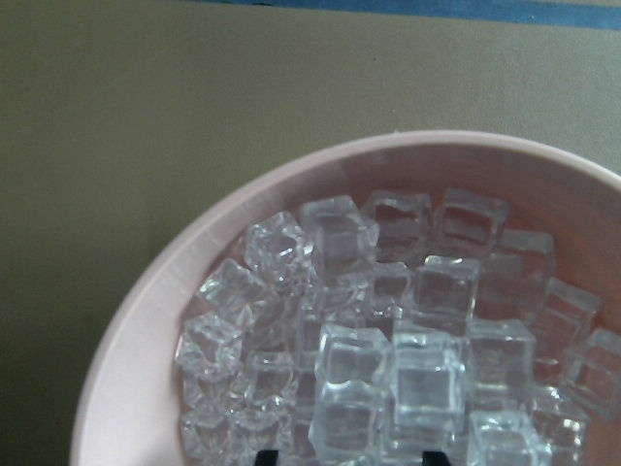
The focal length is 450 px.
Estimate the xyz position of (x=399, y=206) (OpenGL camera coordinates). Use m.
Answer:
(0.033, 0.009, -0.168)

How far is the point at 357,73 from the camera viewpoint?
0.682ft

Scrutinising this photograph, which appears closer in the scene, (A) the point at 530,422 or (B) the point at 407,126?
(A) the point at 530,422

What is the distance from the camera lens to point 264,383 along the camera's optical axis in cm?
17.2

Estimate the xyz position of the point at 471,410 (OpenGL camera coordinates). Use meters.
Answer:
(0.058, -0.065, -0.163)

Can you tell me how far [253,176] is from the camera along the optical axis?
0.695ft

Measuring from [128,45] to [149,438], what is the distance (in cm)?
16.7

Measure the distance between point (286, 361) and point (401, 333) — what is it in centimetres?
4.4

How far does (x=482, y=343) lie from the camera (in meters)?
0.162

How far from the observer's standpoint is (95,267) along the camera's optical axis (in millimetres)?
215

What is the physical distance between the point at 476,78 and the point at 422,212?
0.276ft

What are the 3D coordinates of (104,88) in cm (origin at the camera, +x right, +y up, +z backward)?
(-9.5, 6.6, -20.6)

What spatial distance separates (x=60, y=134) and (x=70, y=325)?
3.59 inches

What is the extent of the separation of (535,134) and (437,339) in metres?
0.116

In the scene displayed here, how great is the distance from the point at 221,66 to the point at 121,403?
0.482ft

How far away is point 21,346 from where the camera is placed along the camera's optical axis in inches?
8.57

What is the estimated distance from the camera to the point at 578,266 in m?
0.165

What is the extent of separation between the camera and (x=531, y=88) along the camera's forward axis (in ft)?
0.690

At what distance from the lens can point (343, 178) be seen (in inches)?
5.70

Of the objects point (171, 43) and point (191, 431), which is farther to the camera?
point (171, 43)

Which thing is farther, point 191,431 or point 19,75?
point 19,75
